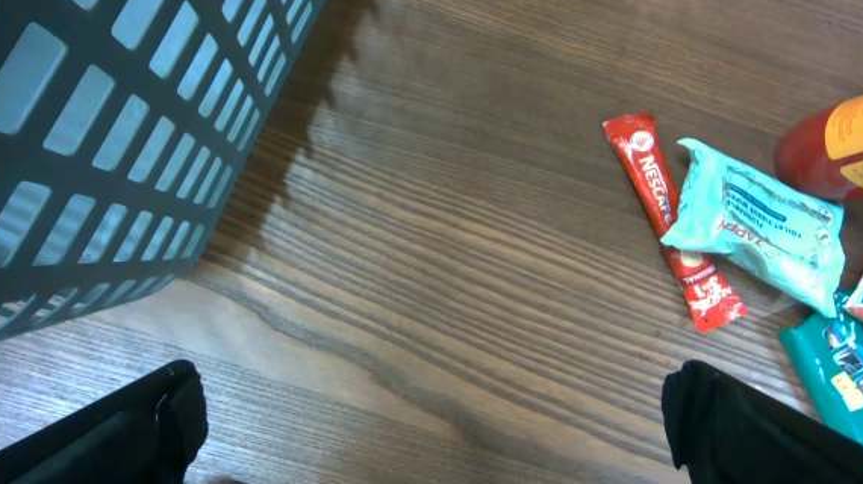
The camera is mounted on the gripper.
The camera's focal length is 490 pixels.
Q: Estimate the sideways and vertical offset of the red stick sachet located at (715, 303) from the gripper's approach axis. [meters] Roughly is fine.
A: right 0.18 meters, down 0.12 meters
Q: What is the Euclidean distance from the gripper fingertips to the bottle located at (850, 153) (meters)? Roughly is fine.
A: 0.31 meters
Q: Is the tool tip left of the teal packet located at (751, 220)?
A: yes
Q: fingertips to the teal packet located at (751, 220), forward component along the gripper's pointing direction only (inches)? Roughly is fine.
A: 8 inches
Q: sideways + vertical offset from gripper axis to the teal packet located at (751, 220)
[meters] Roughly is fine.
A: right 0.19 meters, down 0.07 meters
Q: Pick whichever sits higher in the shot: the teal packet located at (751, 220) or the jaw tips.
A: the teal packet located at (751, 220)
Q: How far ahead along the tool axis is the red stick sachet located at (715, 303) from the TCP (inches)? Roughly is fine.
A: 7 inches
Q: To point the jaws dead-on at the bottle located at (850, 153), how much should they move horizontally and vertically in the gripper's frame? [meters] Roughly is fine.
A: right 0.24 meters, down 0.02 meters
